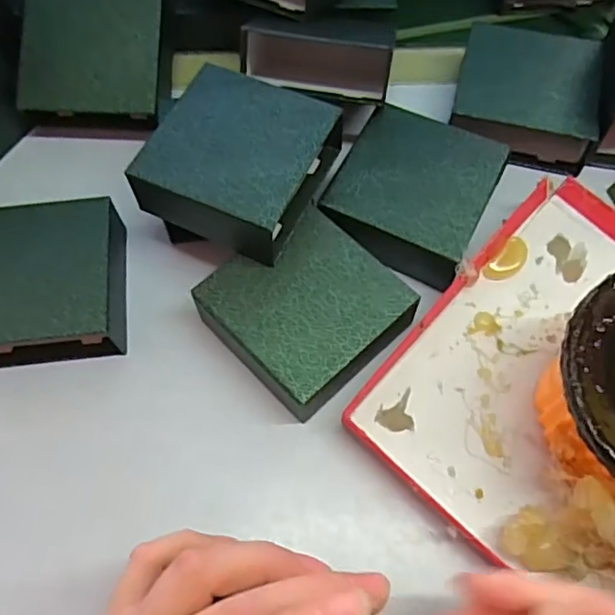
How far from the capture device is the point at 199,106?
0.348 m

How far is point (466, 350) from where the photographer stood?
0.343 meters

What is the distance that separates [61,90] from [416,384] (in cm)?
29.8

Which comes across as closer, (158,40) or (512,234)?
(512,234)

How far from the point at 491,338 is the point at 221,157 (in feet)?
0.606

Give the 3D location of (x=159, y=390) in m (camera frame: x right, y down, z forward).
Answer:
(-0.087, 0.048, 0.351)

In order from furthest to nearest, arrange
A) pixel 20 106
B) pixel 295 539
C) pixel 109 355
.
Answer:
1. pixel 20 106
2. pixel 109 355
3. pixel 295 539

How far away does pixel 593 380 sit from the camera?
26.3cm

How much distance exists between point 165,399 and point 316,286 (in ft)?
0.361

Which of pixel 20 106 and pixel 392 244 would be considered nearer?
pixel 392 244

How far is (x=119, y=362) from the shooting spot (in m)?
0.356

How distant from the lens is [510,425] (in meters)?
0.329

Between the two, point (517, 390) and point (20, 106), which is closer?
point (517, 390)

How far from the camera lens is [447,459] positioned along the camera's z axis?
322mm

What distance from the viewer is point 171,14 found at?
1.409ft

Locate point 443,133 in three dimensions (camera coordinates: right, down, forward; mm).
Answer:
(86, -110, 381)

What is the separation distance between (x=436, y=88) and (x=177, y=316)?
10.20 inches

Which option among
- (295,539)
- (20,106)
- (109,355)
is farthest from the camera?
(20,106)

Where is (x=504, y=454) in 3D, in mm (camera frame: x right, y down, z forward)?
(106, 79, 323)

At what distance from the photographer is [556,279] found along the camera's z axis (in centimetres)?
35.8

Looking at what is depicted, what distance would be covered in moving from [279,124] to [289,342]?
12.4cm

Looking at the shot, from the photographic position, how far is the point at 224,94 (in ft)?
1.150

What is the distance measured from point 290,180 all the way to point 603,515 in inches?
8.55
